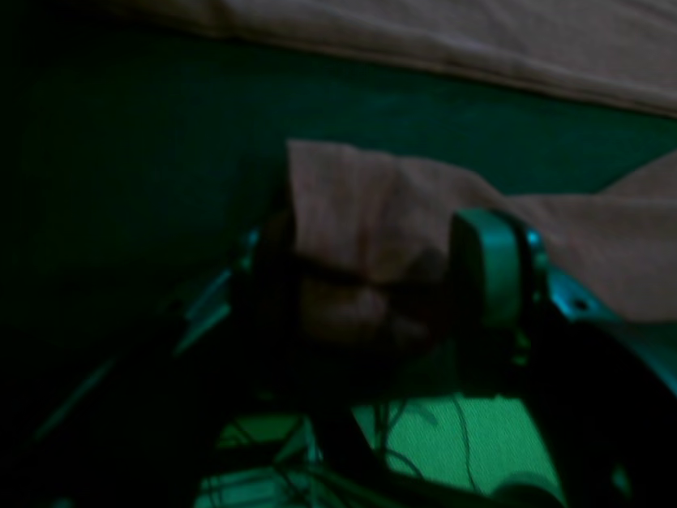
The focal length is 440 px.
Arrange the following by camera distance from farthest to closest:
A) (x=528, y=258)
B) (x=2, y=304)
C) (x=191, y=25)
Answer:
(x=191, y=25), (x=2, y=304), (x=528, y=258)

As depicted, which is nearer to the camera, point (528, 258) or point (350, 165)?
point (528, 258)

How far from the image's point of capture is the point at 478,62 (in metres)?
0.168

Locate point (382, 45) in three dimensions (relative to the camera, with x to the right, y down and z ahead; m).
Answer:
(0.016, -0.075, 0.159)

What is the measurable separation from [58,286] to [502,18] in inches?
7.37

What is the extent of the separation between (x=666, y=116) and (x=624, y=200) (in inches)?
2.72

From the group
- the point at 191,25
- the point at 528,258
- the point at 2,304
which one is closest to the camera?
the point at 528,258

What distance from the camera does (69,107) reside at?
0.127 m

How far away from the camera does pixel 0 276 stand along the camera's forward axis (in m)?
0.110

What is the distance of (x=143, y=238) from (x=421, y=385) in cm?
8.0

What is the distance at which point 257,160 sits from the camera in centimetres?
13.3

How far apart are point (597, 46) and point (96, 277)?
219 mm

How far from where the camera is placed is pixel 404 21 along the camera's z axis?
16.7 cm

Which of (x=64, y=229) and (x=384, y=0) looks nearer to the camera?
(x=64, y=229)

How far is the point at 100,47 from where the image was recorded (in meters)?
0.135

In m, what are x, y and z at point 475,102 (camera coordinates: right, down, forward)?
(0.052, -0.057, 0.163)

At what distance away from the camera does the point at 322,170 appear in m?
0.118

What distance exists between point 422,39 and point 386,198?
3.22 inches

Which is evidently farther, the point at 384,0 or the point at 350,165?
the point at 384,0

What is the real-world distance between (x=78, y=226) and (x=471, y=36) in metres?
0.154

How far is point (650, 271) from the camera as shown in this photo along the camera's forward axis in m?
0.150

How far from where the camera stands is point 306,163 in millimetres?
121

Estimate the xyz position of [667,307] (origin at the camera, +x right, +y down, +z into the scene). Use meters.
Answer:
(0.118, 0.019, 0.146)
